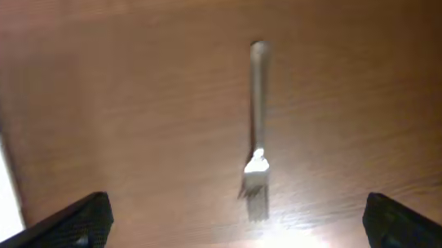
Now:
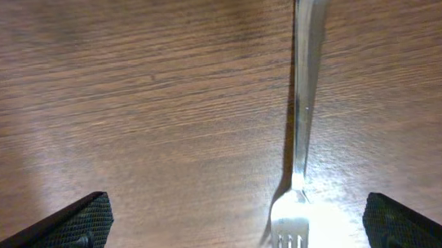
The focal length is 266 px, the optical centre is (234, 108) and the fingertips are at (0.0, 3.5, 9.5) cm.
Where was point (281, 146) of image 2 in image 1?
[247, 131]
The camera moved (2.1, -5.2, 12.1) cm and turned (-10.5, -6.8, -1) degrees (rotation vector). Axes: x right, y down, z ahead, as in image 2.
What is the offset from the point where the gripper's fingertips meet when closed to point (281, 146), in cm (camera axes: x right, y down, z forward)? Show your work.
In image 1: (247, 131)
Lens distortion: small
With the camera's turn undone = (247, 131) rotated by (10.5, 6.8, 1) degrees = (279, 83)
Parallax in y = 83 - 146 = -63 px
Pixels from centre = 83 - 108 = -25 px
Depth = (focal length * move down - pixels from centre * move ahead) / parallax = (266 * (-5.2) - (-25) * 12.1) / (-63) = (-1383.2 - (-302.5)) / (-63) = -1080.7 / (-63) = 17.2 cm
Right of the camera = (x - centre x) * depth / focal length = (281 - 234) * 17.2 / 266 = 3.0 cm
Down from the camera = (y - centre y) * depth / focal length = (146 - 108) * 17.2 / 266 = 2.5 cm
Offset = (right, down, depth) - fingertips = (3.0, 2.5, 17.2) - (0.0, 3.5, 9.5) = (3.0, -1.0, 7.7) cm
Would the fingertips close on that exact spot? no
